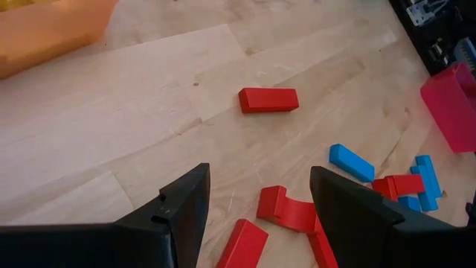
Putting the red block at pixel (260, 100) into the spot the blue brick at pixel (410, 200) currently occupies means moving it which way in the image, right or left?
Right.
In 'from the camera, the red block at pixel (260, 100) is on the ___ of the blue block at pixel (343, 157)', which option is correct, left or right?
Left.
